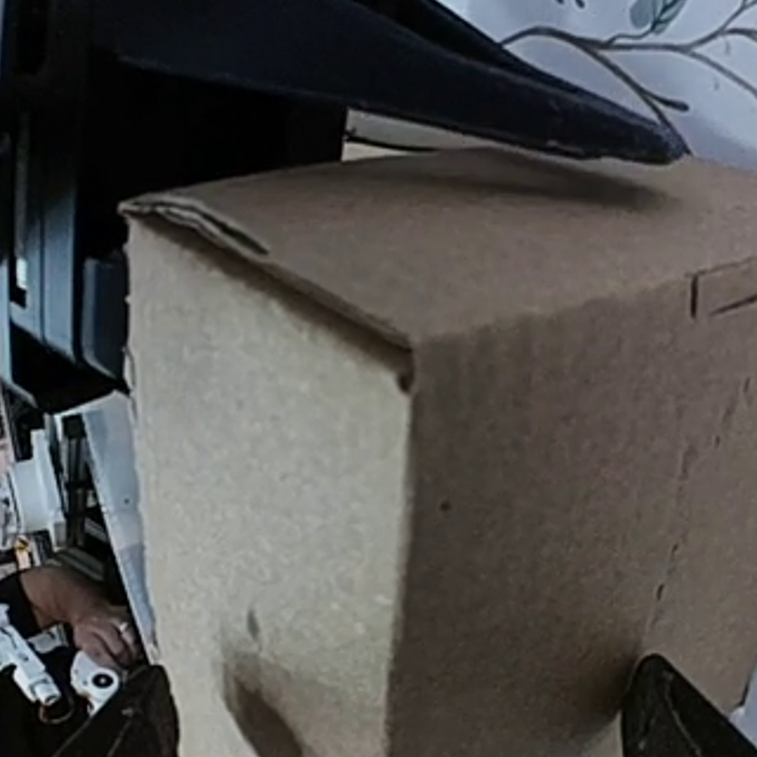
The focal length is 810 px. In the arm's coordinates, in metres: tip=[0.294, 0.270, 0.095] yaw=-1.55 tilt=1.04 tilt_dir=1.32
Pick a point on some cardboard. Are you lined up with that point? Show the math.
Cardboard: pixel (489, 413)
Spot straight below the gripper: (399, 705)
Gap right in the image ≈ 0.022 m
Gap up in the image ≈ 0.047 m
Image right, in the arm's axes = (cos(yaw), sin(yaw)) = (cos(-1.55), sin(-1.55)) = (0.021, -1.000)
Image up, in the arm's axes = (-sin(yaw), cos(yaw)) = (1.000, 0.021)
Move = gap right × image right + gap up × image up = 0.022 × (0.021, -1.000) + 0.047 × (1.000, 0.021) = (0.047, -0.021) m
Target = tip + move = (0.294, 0.270) + (0.047, -0.021) = (0.341, 0.249) m
Length of the move = √(0.047² + (-0.021)²) = 0.051 m
Lined up (within 0.02 m)? 0.051 ≥ 0.02, so no
